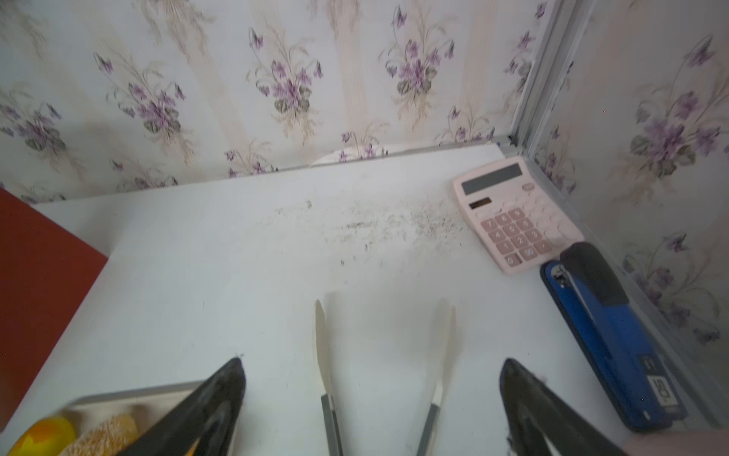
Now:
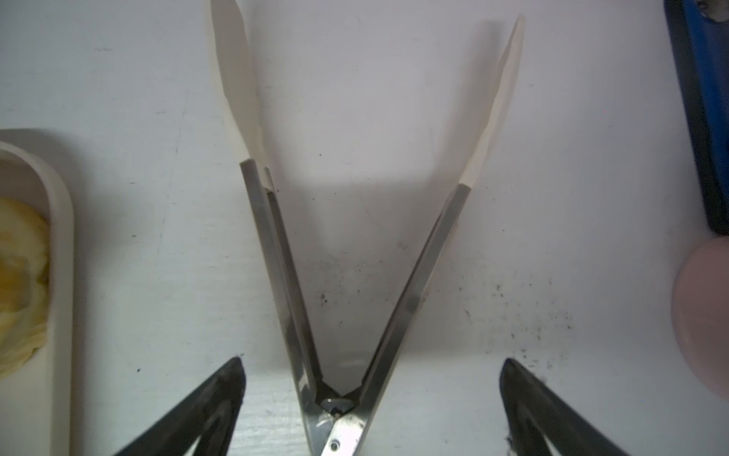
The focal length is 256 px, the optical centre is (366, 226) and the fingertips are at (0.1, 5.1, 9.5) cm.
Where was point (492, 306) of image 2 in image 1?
out of view
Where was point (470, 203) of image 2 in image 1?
[442, 418]
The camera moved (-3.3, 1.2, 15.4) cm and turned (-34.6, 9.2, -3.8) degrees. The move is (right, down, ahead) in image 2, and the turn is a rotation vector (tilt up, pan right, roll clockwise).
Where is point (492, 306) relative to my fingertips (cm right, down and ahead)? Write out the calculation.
Match in image 1: out of view, so can't triangulate
Depth ≈ 14.1 cm
Right of the camera ≈ 7.0 cm
Down from the camera ≈ 4.1 cm
Offset = (right, down, depth) - fingertips = (7.0, 4.1, 14.1) - (0.1, 5.1, 9.5) = (6.9, -1.0, 4.6) cm
Between the fingers? no
